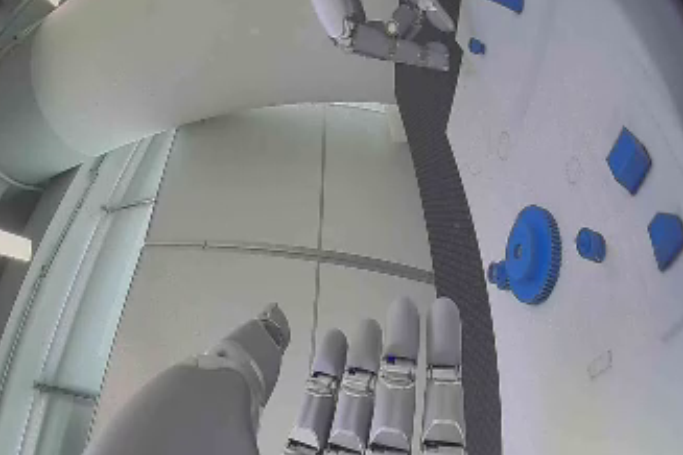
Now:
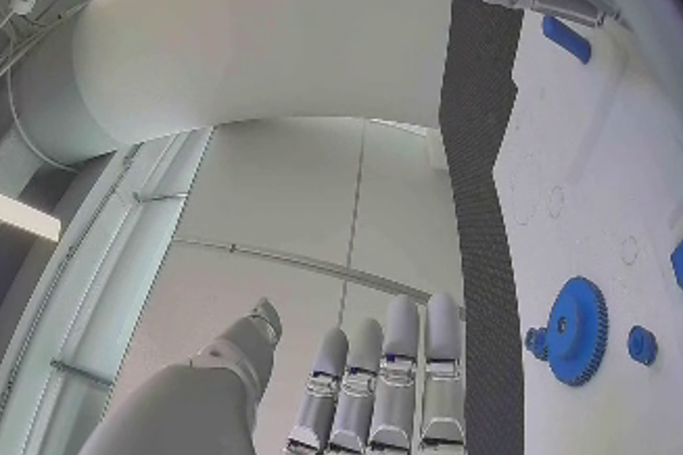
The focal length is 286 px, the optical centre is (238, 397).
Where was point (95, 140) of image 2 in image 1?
[59, 157]
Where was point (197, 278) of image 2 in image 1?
[172, 279]
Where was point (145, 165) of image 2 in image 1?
[111, 175]
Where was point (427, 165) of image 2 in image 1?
[387, 140]
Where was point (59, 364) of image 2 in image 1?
[41, 385]
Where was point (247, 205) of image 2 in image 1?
[215, 201]
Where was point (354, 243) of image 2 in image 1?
[322, 224]
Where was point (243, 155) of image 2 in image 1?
[207, 153]
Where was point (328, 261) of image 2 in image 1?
[300, 246]
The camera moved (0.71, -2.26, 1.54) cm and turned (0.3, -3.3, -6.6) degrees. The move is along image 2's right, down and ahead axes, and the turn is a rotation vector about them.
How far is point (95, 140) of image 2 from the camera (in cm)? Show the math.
Match in image 1: (59, 157)
Lens distortion: too large to triangulate
Depth ≈ 145.5 cm
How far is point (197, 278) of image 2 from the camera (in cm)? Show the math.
Match in image 1: (172, 279)
Lens distortion: too large to triangulate
Depth ≈ 136.5 cm
